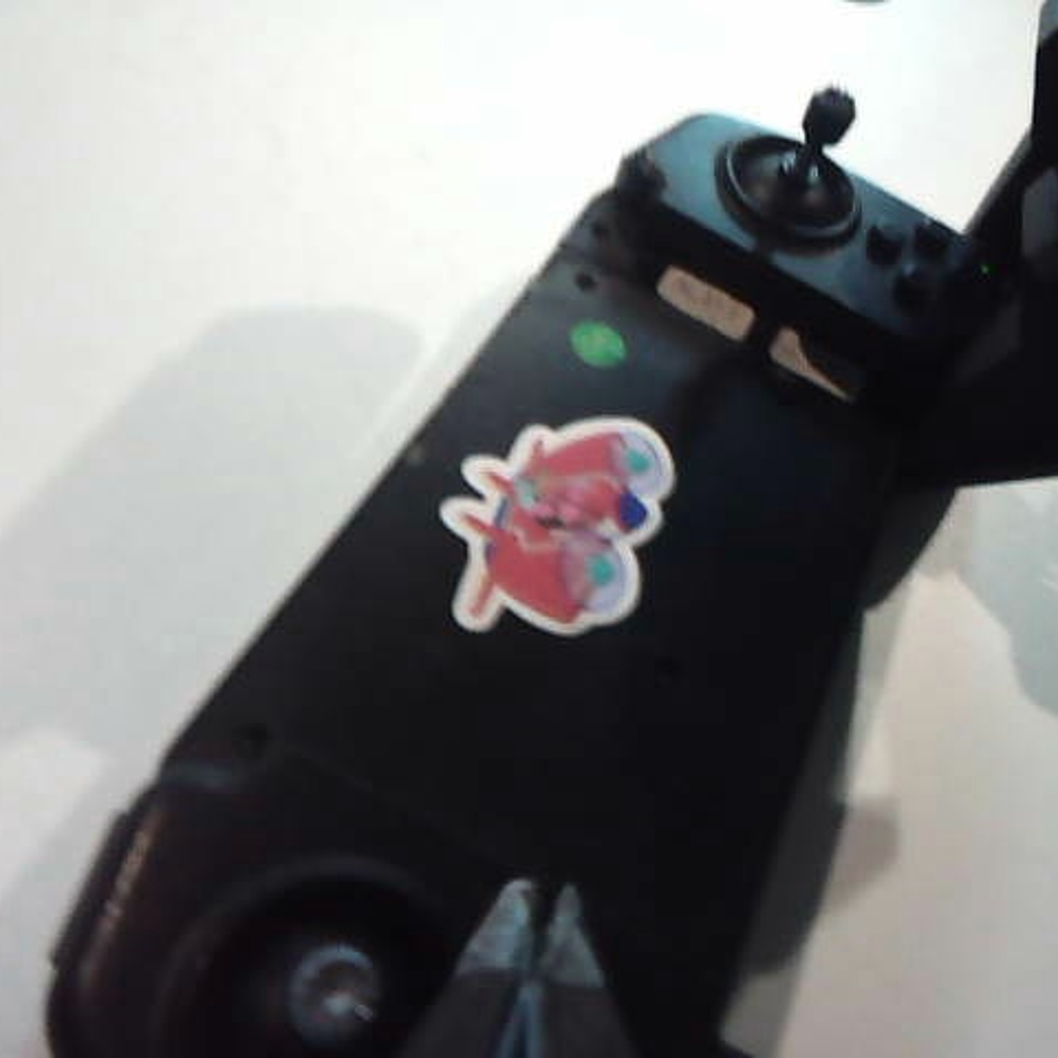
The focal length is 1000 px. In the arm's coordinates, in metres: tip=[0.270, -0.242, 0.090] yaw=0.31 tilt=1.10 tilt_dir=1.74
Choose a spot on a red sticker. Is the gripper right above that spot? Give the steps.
Red sticker: pixel (558, 523)
Where the gripper would land: (443, 1021)
Gap right in the picture ~ 0.005 m
Gap up in the picture ~ 0.069 m
Picture right, in the arm's axes = (cos(yaw), sin(yaw)) = (cos(0.31), sin(0.31)) = (0.952, 0.305)
Picture up, in the arm's axes = (-sin(yaw), cos(yaw)) = (-0.305, 0.952)
Move = gap right * picture right + gap up * picture up = 0.005 * (0.952, 0.305) + 0.069 * (-0.305, 0.952) = (-0.016, 0.067) m
New position = tip + move = (0.270, -0.242) + (-0.016, 0.067) = (0.254, -0.175) m
Distance to move = sqrt((-0.016)**2 + 0.067**2) = 0.069 m
Lined up (within 0.02 m)? 0.069 >= 0.02, so no
